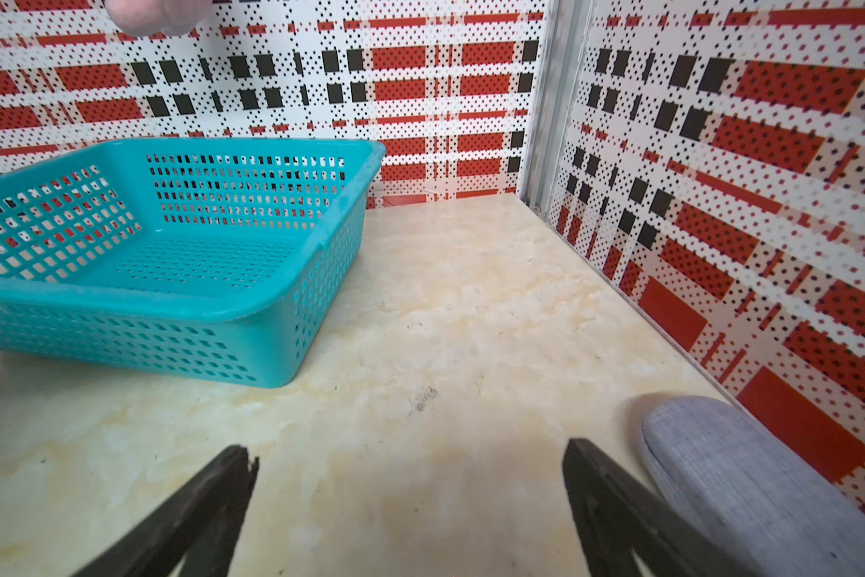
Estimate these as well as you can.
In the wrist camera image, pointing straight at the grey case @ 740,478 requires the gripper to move down.
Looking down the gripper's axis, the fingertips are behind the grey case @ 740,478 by 38 mm.
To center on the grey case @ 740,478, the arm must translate right.
